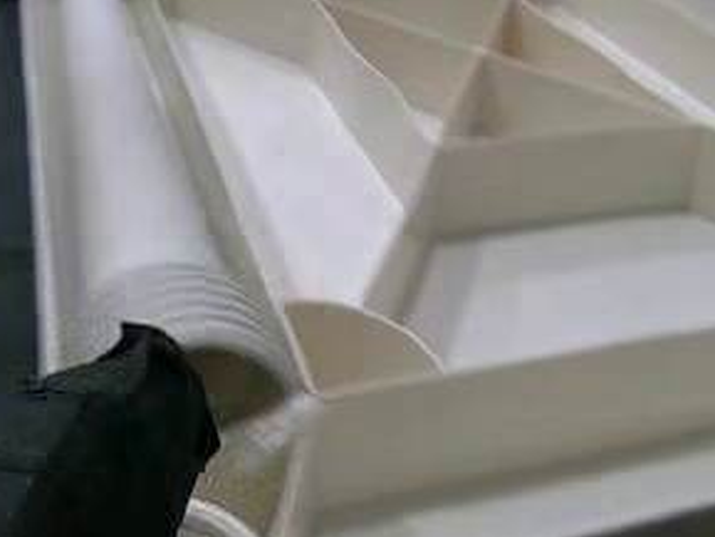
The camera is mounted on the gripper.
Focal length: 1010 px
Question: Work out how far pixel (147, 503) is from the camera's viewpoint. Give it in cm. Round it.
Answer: Approximately 9 centimeters.

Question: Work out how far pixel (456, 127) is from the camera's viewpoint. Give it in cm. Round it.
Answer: Approximately 36 centimeters.

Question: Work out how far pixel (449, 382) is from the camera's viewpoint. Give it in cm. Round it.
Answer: Approximately 20 centimeters.

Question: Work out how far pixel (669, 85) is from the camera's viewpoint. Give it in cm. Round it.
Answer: Approximately 45 centimeters.

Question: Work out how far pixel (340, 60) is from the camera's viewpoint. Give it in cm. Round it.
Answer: Approximately 40 centimeters.

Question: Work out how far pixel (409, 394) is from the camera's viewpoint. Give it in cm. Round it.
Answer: Approximately 20 centimeters.

